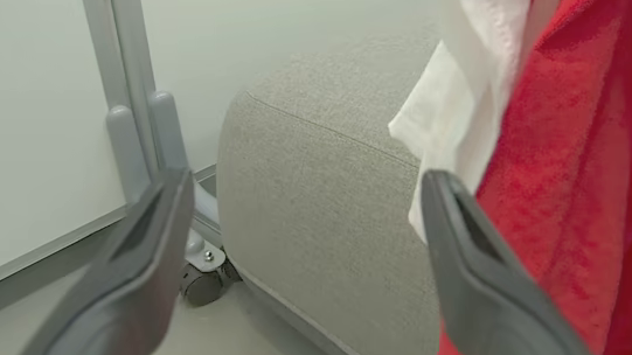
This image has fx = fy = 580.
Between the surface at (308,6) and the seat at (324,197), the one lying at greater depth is the surface at (308,6).
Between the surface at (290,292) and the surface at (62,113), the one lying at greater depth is the surface at (62,113).
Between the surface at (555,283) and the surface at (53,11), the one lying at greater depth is the surface at (53,11).
